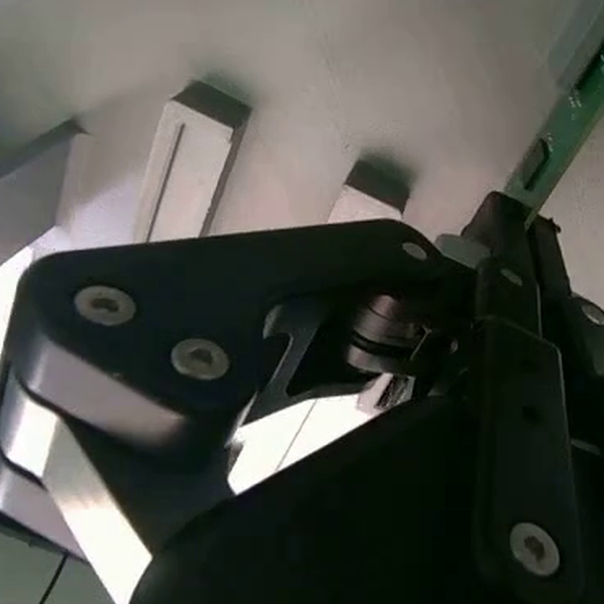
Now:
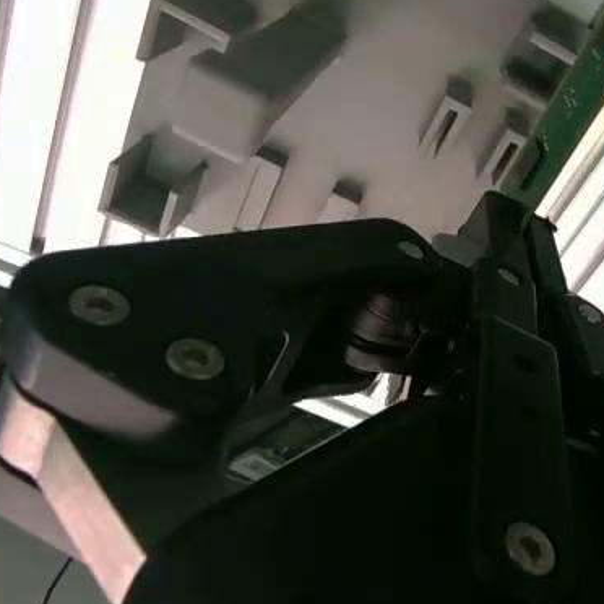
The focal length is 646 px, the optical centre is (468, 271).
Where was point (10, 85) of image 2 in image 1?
out of view
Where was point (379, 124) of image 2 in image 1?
[452, 29]
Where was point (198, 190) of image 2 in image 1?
[68, 184]
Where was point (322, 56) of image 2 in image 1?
out of view
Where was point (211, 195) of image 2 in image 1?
[95, 194]
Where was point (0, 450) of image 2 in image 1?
on the gripper
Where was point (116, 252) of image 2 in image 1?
on the gripper
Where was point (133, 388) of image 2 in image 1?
on the gripper
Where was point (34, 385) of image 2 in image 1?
on the gripper
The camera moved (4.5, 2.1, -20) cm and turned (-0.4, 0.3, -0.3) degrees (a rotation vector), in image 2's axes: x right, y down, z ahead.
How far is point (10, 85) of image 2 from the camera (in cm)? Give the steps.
Same point in image 1: out of view, so can't triangulate
Estimated depth ≈ 35.9 cm
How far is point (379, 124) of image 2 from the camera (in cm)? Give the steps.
Same point in image 1: (452, 29)
Lens distortion: small
With the camera's turn undone = (452, 29) rotated by (0.4, -0.3, 0.3) degrees = (450, 24)
Disparity in y = 24 - 124 = -100 px
Pixels from centre = 24 - 271 = -247 px
Depth = (focal length × move down - pixels from centre × move ahead) / disparity = (646 × 2.1 - (-247) × (-20)) / (-100) = (1356.6 - 4940) / (-100) = -3583.4 / (-100) = 35.8 cm
